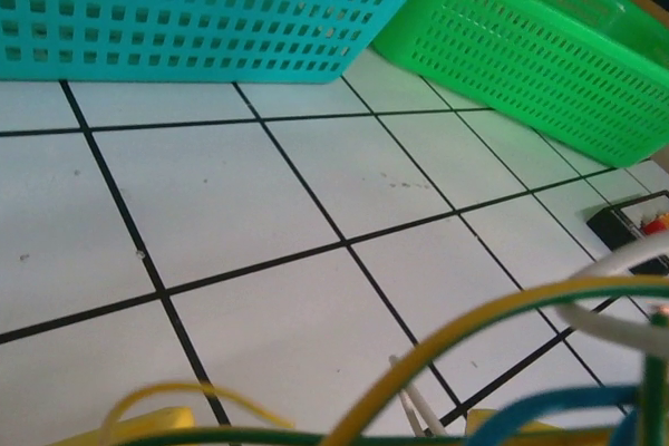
Please say which is farther from the gripper's fingertips: the teal basket at (20, 39) or the green basket at (585, 71).
The green basket
From the gripper's fingertips, which is farther away: the small black connector board at (620, 223) or the tile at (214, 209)?
The small black connector board
